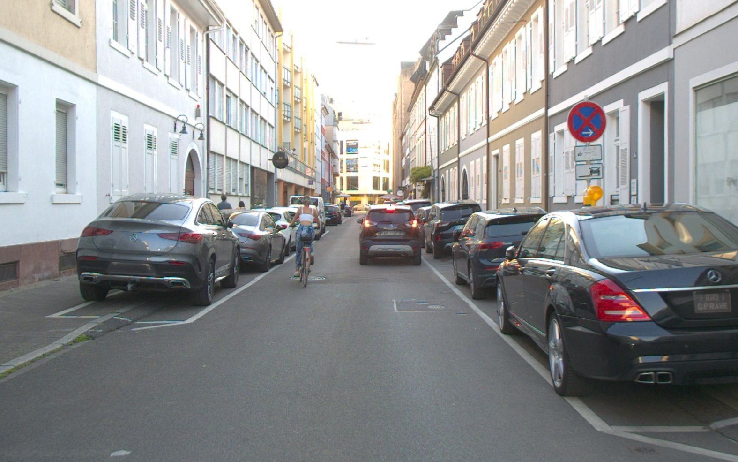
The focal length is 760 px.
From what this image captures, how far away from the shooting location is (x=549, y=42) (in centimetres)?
2259

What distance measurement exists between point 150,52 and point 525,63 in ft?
41.2

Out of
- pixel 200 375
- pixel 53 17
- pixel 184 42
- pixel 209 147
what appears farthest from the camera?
pixel 209 147

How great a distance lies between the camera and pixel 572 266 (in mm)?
6325

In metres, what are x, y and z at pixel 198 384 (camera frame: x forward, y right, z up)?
(6.81, -1.51, -1.30)

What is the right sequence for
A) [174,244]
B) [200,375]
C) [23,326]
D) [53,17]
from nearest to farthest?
[200,375], [23,326], [174,244], [53,17]

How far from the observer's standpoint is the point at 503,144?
30782 mm

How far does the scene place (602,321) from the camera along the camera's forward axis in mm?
5341

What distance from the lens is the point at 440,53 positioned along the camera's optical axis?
185 ft

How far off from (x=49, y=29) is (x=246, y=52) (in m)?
25.0

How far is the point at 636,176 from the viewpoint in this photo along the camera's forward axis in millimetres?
15541

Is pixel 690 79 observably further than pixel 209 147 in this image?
No

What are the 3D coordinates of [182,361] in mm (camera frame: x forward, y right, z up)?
(7883, -1920, -1280)

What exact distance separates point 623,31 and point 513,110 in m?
12.5

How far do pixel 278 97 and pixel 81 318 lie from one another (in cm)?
4499

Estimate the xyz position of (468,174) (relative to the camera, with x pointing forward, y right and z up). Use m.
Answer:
(41.30, 5.45, 2.97)

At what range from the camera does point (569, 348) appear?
21.1 feet

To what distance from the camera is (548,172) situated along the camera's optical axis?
22.7 metres

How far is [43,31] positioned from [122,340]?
291 inches

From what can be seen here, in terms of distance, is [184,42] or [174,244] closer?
[174,244]

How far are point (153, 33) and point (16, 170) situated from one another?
9599 mm

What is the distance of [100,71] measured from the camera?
17074mm

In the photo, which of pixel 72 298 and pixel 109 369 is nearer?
pixel 109 369
